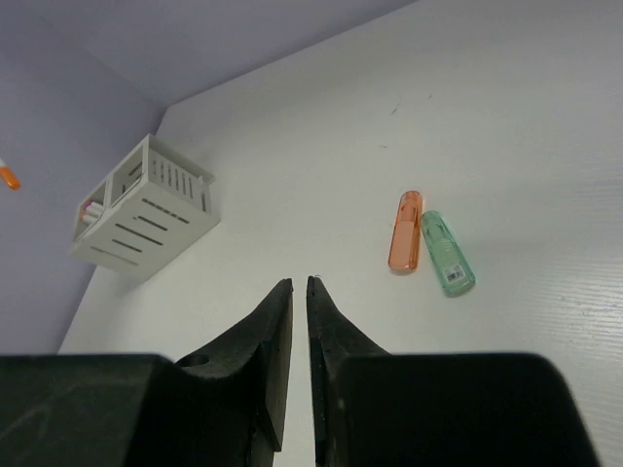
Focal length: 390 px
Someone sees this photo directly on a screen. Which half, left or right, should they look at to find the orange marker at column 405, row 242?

right

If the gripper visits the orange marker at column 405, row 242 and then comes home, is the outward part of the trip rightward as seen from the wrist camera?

yes

